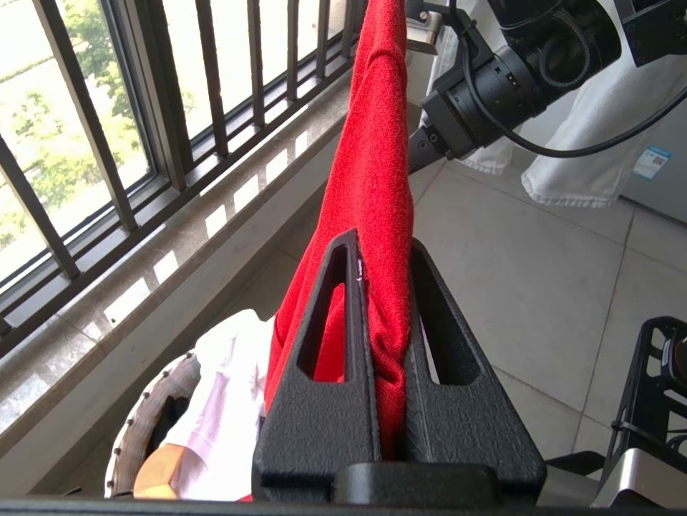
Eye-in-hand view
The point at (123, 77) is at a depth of 79.6 centimetres.
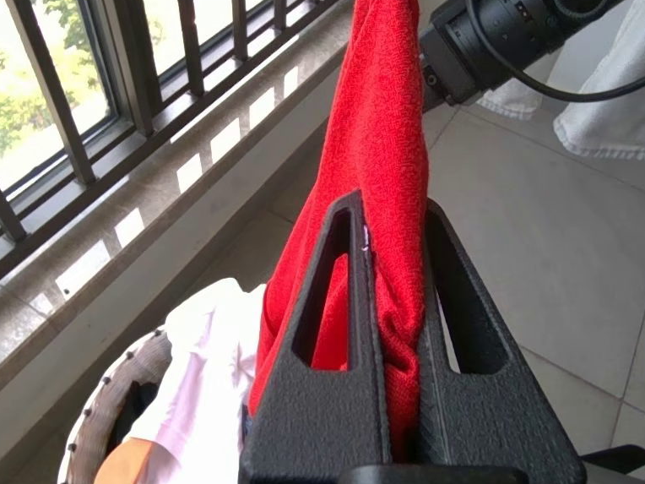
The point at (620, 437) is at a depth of 102.2 centimetres.
